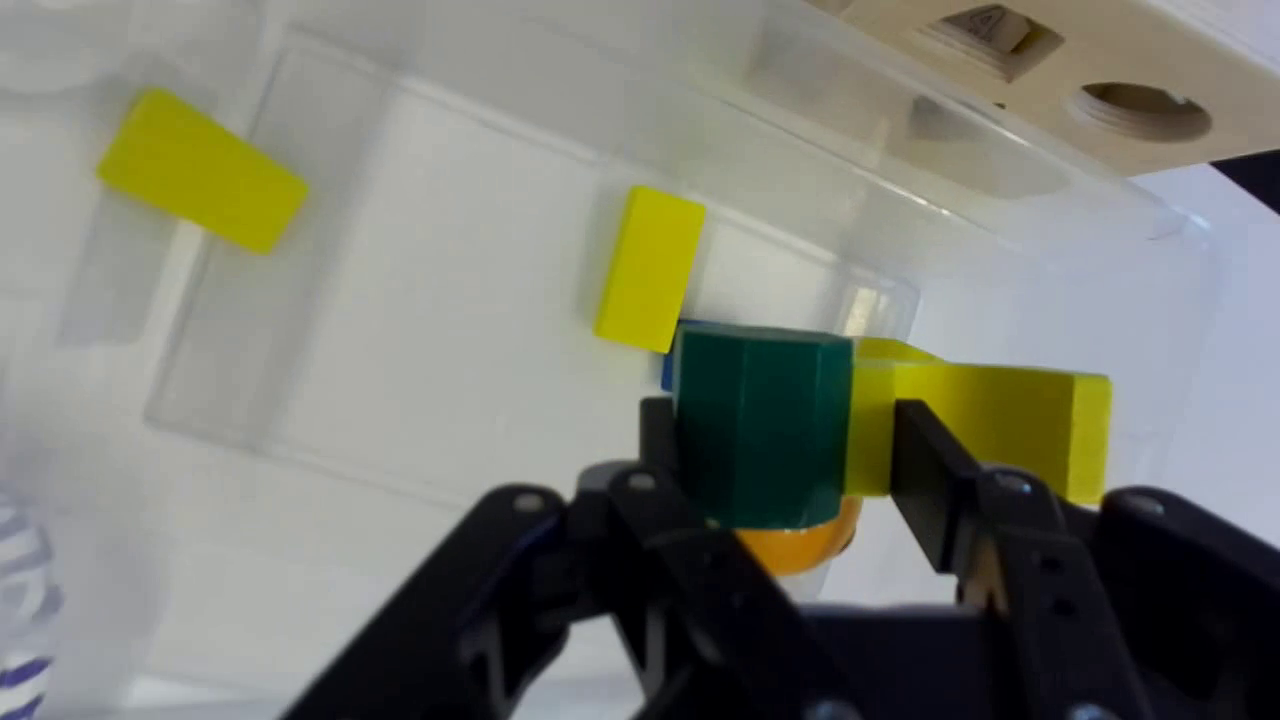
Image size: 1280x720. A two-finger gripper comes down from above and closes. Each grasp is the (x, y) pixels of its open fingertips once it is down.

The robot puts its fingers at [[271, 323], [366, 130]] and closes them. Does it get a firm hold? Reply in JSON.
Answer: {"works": false, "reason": "slips"}

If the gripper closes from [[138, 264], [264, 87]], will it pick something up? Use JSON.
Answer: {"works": true}

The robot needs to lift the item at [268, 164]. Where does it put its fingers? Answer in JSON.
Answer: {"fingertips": [[176, 252], [259, 111]]}

